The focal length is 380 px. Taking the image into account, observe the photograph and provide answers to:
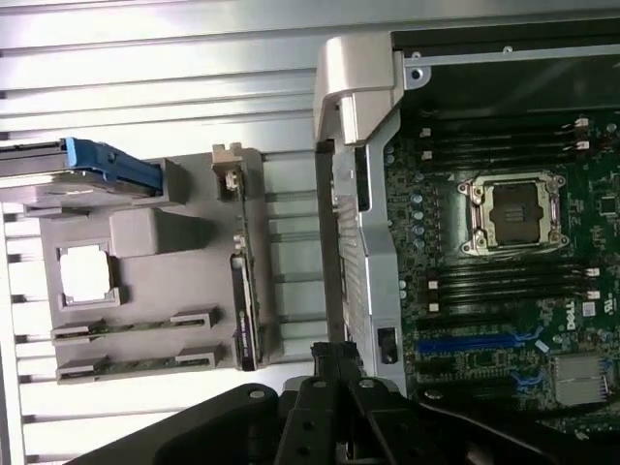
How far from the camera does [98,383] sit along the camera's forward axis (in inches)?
14.61

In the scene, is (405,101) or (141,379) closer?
(405,101)

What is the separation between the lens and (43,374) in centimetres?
37.3

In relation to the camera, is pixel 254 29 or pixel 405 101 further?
pixel 254 29

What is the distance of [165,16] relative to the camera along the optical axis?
369 mm

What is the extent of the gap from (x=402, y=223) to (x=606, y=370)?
242mm

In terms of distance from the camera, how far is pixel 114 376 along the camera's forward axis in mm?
355

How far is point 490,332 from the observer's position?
1.176 ft

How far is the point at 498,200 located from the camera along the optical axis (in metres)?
0.355

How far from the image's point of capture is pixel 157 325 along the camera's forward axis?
0.359 metres

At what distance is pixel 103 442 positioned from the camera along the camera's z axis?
1.224ft

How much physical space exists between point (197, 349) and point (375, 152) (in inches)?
9.93

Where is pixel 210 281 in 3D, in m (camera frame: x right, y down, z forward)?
(-0.094, 0.042, 0.364)

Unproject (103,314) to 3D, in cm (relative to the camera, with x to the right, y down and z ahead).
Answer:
(-19.8, 7.4, 36.4)

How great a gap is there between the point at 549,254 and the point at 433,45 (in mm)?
251

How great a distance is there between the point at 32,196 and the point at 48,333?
181mm

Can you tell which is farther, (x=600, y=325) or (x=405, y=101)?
(x=600, y=325)

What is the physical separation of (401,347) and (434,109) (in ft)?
0.723

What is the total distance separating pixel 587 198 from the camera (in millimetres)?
358

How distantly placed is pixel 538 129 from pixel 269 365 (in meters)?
0.341

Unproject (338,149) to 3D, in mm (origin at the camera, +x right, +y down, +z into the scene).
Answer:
(24, -71, 312)
